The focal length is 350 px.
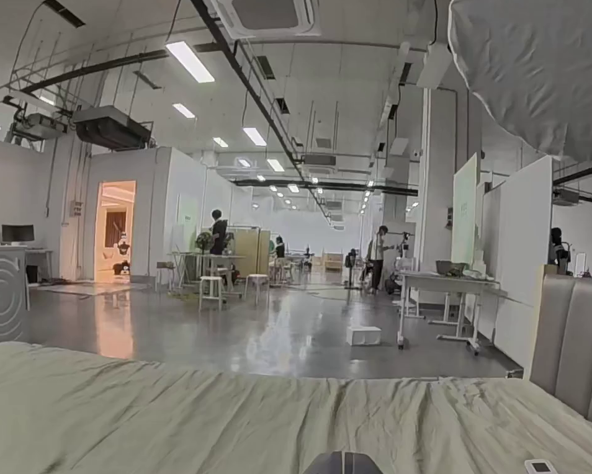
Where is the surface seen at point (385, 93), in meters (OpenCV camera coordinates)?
(1.795, -3.112, 7.066)

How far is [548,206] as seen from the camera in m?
2.188

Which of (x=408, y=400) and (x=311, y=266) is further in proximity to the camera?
(x=311, y=266)

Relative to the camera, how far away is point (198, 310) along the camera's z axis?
475.5 cm

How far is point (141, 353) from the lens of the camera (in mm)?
2729

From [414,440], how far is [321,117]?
27.390 ft

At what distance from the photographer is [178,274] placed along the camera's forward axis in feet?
21.768

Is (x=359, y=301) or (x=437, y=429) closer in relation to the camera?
(x=437, y=429)

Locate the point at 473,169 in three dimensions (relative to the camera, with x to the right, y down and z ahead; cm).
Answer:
(201.8, -86.3, 373.2)

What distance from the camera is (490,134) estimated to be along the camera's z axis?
636.9 cm

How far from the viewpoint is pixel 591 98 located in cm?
80.2

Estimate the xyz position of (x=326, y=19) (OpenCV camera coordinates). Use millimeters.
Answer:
(390, -3855, 5540)

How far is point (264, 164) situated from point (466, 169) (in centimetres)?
529.9

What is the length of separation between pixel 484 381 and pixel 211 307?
4.502 meters

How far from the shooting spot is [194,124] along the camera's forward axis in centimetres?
811.9

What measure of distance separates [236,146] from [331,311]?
16.881ft

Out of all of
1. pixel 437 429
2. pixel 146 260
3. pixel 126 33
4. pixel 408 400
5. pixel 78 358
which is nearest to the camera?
pixel 437 429

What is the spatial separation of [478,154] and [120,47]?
5930 mm

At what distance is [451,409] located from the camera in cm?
71.2

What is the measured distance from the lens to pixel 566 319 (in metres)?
0.739

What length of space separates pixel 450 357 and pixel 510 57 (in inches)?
102.99

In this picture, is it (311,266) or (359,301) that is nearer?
(359,301)

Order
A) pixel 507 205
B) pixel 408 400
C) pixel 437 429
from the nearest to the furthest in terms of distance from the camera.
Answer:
pixel 437 429 → pixel 408 400 → pixel 507 205
